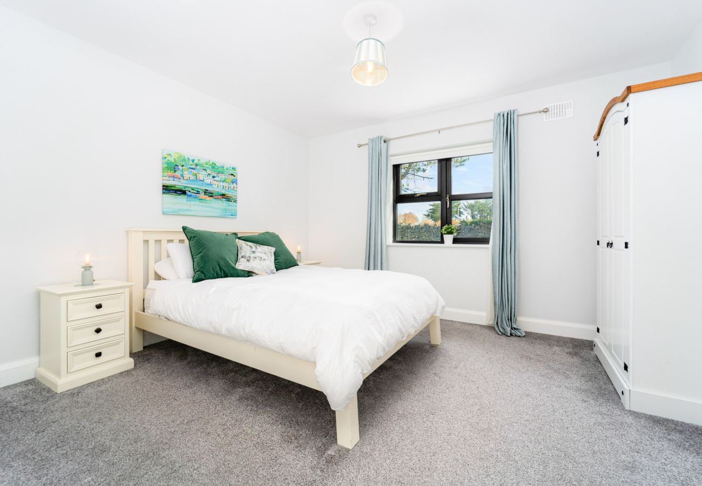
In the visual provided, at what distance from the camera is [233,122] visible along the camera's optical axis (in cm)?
353

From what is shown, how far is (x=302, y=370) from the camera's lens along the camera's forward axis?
5.22 feet

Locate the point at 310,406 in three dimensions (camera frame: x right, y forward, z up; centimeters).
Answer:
(-23, 177, -95)

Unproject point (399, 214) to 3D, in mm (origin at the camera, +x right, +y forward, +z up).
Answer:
(664, 4172, 389)

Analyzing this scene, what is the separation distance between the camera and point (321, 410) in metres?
1.72

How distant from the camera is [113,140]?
8.27 ft

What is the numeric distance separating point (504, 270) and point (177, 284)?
10.0 feet

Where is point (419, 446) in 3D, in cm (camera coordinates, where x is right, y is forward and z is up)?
(32, 143, -96)

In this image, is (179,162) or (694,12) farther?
(179,162)

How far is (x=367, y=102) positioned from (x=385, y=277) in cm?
213

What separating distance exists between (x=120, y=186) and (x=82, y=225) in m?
0.43

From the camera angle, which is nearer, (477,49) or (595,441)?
(595,441)

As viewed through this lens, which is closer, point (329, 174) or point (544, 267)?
point (544, 267)

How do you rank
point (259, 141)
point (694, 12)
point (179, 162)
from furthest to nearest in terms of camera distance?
point (259, 141)
point (179, 162)
point (694, 12)

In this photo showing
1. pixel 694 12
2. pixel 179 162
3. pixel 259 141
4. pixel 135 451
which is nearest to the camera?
pixel 135 451

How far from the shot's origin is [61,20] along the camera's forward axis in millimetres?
2137

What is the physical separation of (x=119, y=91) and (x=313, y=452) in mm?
3085

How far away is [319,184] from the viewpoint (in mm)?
4645

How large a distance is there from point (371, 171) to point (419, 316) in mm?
2383

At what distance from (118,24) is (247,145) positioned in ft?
5.30

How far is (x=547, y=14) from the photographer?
6.77ft

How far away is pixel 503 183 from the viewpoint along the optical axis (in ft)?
10.5

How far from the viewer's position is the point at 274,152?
4086mm
